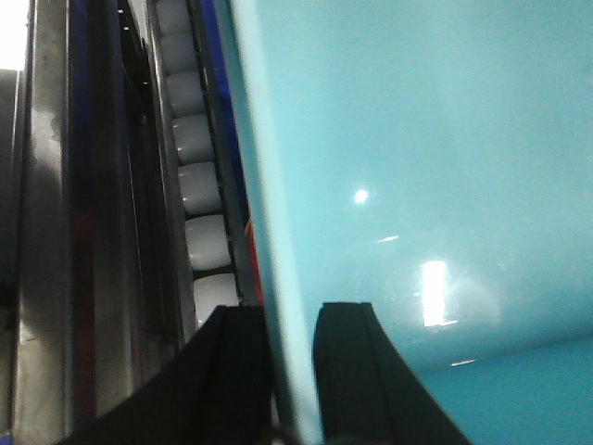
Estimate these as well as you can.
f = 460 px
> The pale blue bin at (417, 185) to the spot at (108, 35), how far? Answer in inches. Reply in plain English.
Just about 9.3 inches.
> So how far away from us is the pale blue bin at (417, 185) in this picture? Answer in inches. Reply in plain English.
It's about 8.2 inches away.
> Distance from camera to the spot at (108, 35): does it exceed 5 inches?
Yes
